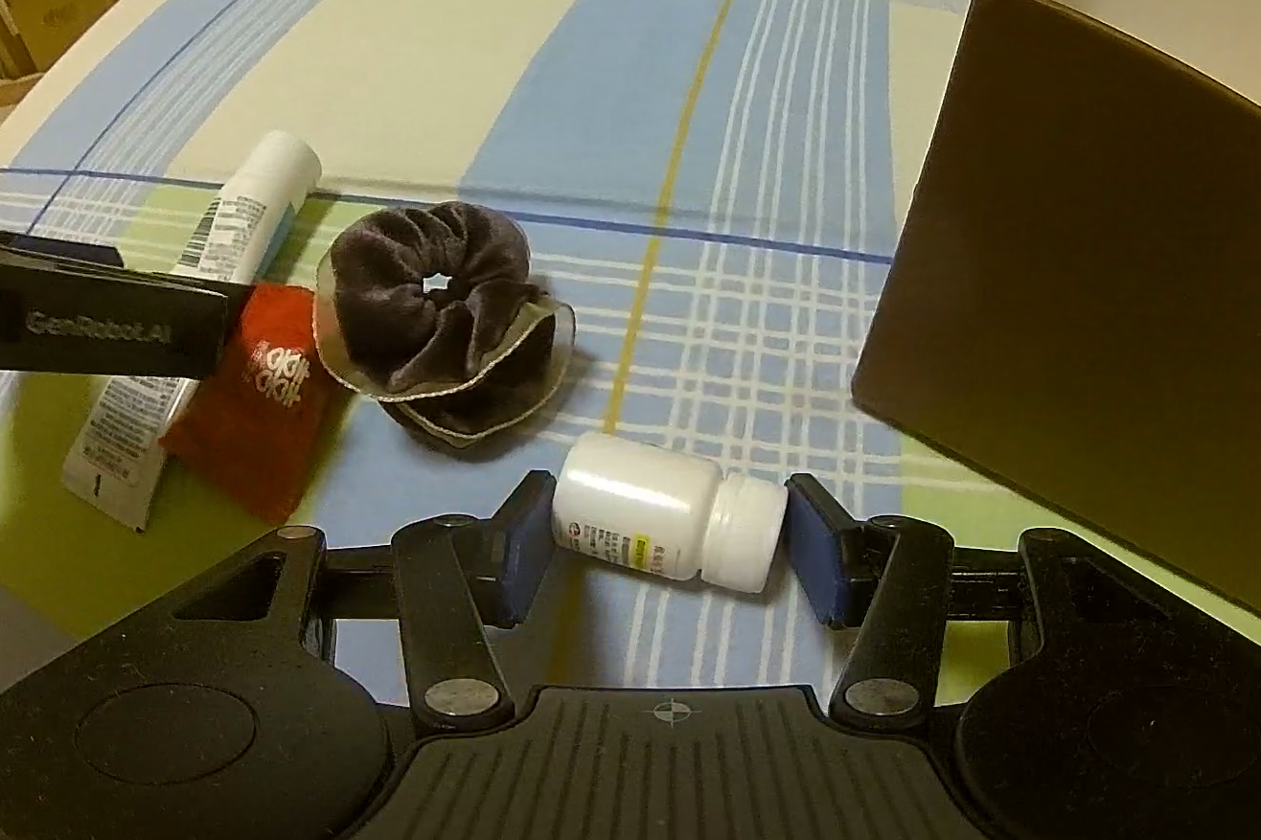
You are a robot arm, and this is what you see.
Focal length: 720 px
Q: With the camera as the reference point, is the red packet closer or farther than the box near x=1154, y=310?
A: farther
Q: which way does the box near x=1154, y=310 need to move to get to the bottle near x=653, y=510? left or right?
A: left
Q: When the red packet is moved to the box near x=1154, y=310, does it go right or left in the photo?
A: right
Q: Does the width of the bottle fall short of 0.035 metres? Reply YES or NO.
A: YES
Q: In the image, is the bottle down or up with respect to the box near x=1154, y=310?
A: down
